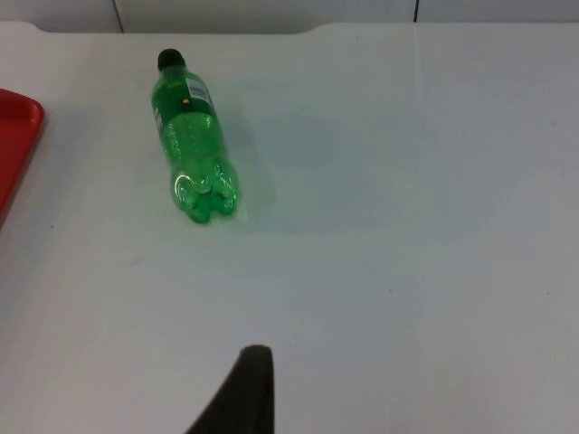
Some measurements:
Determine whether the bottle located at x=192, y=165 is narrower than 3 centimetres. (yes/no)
no

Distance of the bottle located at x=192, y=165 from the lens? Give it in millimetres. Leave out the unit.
489

